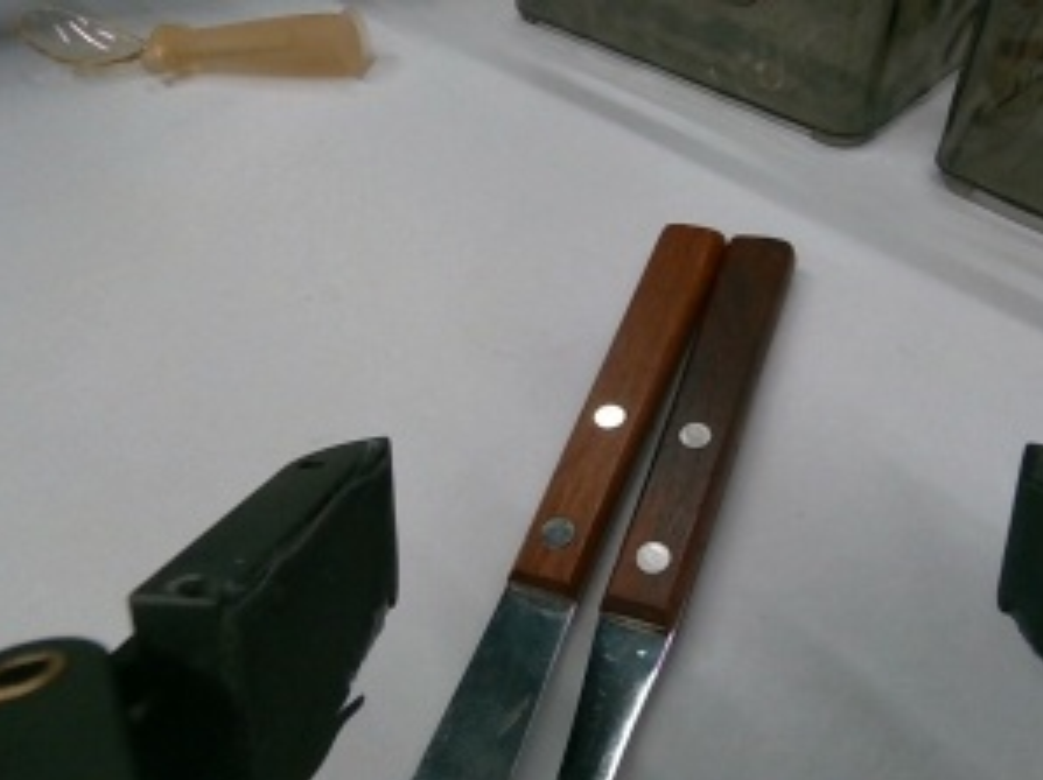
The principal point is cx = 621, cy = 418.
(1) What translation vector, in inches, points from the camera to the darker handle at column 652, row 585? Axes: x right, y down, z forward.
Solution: (0.2, 1.1, 4.9)
